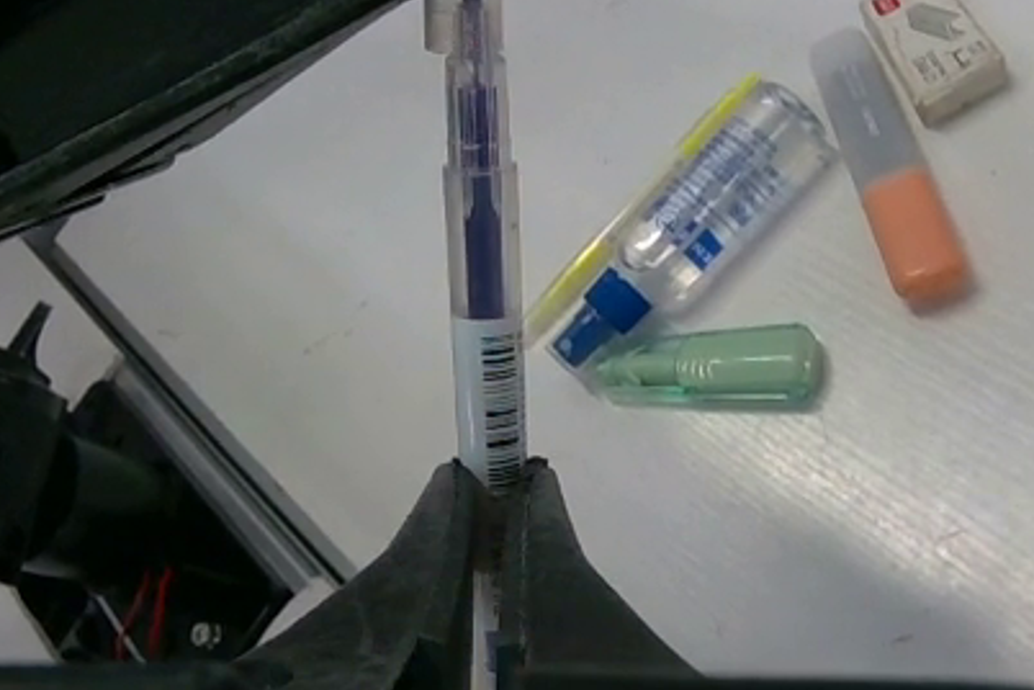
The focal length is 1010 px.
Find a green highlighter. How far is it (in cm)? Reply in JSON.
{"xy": [747, 369], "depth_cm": 35.0}
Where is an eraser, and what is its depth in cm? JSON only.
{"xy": [934, 47], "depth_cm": 35.6}
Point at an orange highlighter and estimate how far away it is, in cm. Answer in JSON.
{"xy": [916, 240], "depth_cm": 33.2}
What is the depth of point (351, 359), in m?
0.47
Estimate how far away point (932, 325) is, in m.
0.34
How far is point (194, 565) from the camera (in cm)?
45.2
